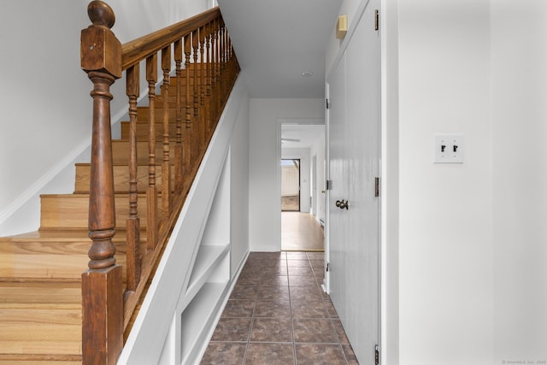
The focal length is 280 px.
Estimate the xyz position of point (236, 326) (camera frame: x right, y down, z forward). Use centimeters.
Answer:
(-27, 105, 203)

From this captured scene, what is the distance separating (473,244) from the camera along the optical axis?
1094 mm

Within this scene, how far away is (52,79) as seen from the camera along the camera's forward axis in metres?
1.69

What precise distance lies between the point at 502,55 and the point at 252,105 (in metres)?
3.54

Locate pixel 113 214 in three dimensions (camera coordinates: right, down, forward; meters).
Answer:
(-0.48, 0.09, 0.83)

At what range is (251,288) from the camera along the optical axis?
277 cm

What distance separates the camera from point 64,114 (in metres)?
1.78

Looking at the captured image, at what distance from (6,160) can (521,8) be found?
2.30 metres

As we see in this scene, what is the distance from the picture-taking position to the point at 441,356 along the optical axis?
1107 mm

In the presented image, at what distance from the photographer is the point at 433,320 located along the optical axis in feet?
3.63

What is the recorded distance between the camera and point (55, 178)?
5.52 feet

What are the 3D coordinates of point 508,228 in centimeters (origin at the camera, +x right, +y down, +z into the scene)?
(86, 17, 103)

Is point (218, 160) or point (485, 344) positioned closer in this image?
point (485, 344)

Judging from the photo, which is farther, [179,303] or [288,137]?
[288,137]

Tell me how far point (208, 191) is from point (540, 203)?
5.24ft

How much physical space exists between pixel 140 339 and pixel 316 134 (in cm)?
713

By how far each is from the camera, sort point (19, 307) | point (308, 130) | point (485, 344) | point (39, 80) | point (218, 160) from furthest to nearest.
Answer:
point (308, 130), point (218, 160), point (39, 80), point (485, 344), point (19, 307)

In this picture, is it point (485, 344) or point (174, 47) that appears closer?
point (485, 344)

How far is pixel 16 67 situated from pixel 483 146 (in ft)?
7.32

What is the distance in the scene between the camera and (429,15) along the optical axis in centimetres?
110

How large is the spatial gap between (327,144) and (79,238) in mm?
2073

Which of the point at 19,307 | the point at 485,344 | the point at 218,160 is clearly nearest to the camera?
the point at 19,307

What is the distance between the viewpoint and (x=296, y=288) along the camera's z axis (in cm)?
275
